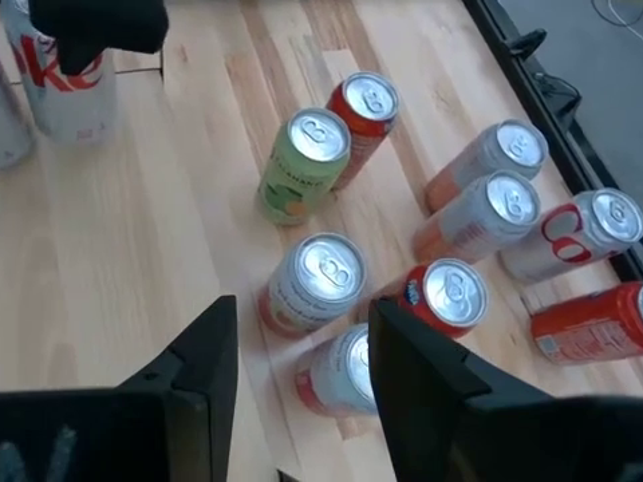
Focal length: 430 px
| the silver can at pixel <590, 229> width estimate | 2.3 inches. |
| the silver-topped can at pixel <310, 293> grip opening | 2.3 inches. |
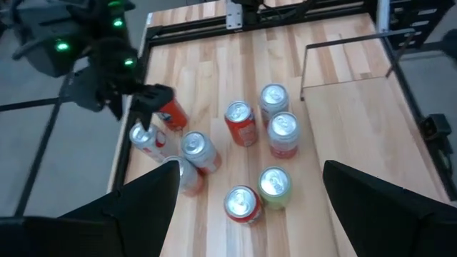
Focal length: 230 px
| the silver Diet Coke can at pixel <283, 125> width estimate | 2.3 inches. |
